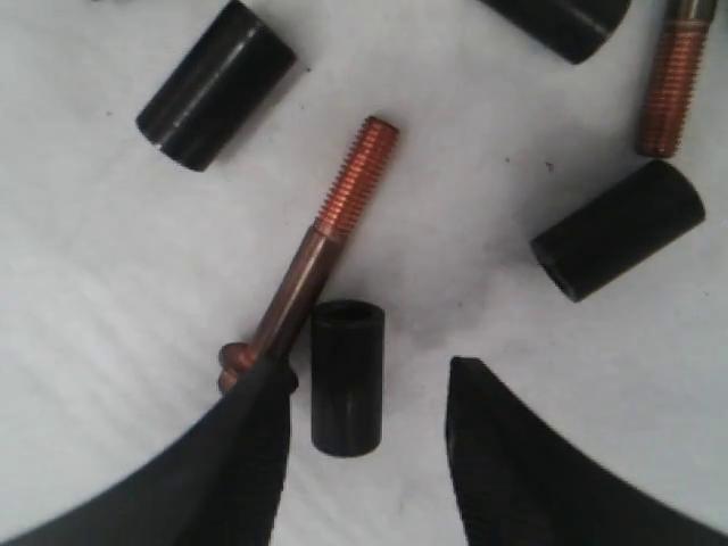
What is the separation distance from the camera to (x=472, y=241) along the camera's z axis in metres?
0.139

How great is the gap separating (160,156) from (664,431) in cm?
14.7

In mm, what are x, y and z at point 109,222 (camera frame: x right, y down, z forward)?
(-62, -6, 137)

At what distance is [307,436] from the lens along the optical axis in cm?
15.0

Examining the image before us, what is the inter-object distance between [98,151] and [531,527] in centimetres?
11.9

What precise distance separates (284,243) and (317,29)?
5.1 cm

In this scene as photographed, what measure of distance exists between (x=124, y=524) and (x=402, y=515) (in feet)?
0.360

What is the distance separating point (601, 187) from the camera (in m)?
0.137

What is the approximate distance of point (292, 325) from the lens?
0.438 feet

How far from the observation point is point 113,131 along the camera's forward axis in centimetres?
13.2

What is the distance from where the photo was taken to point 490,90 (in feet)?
0.433

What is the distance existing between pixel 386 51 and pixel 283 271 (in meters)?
0.058

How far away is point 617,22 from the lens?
11.3cm

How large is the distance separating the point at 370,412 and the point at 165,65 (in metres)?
0.093

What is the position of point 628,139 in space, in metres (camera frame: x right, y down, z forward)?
(0.063, -0.026, 0.135)

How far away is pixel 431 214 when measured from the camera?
5.42 inches

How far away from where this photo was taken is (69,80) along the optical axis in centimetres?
12.9

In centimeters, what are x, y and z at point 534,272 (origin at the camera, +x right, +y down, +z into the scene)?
(4.2, 0.6, 14.1)
